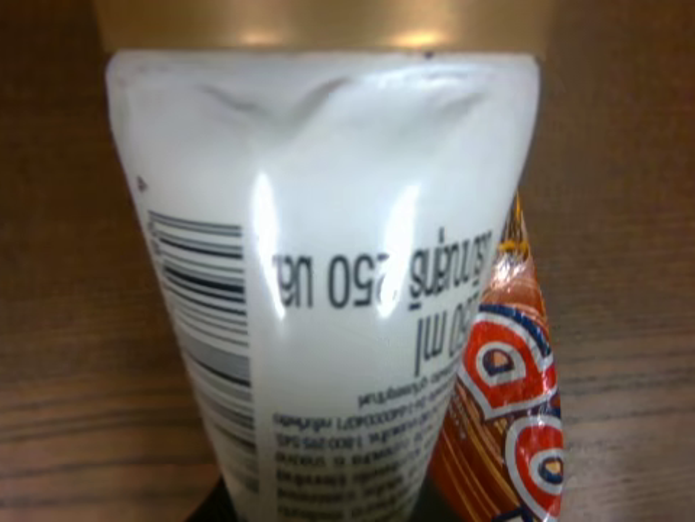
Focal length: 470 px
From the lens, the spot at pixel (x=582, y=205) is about 15.8 cm away.
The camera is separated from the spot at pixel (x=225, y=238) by 5.7 cm.
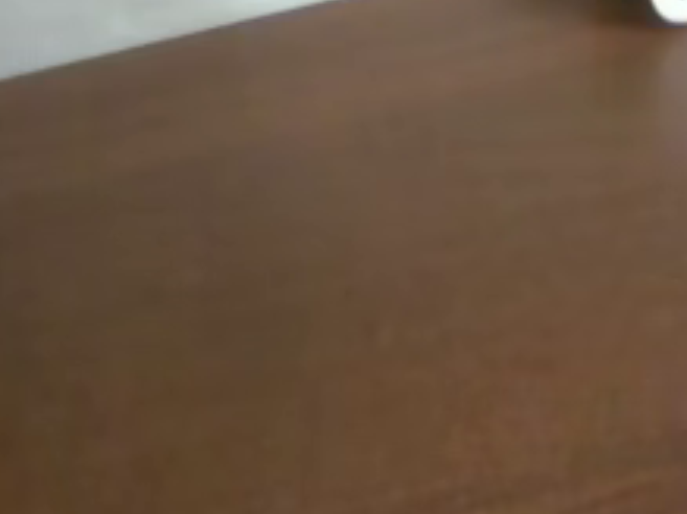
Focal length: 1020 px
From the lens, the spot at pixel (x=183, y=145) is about 51.0 cm away.
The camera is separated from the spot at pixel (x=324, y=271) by 40.7 cm.
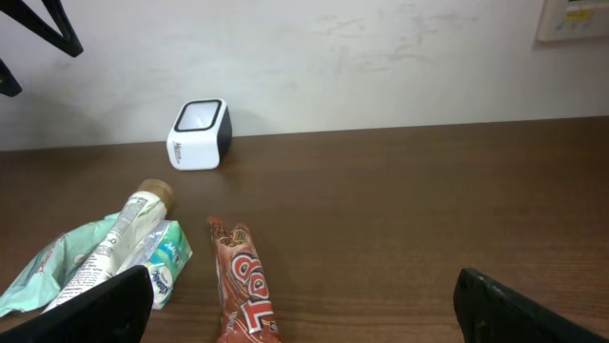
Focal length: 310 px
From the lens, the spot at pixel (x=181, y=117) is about 55.4 cm away.
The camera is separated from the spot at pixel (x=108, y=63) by 60.2 cm.
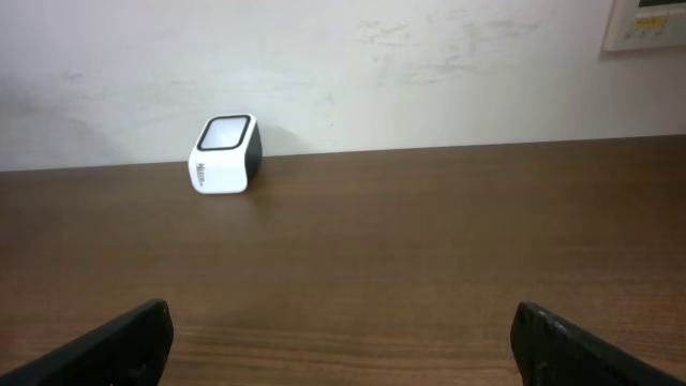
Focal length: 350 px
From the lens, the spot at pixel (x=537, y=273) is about 32.8 cm away.
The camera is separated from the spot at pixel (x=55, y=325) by 33.2 cm.
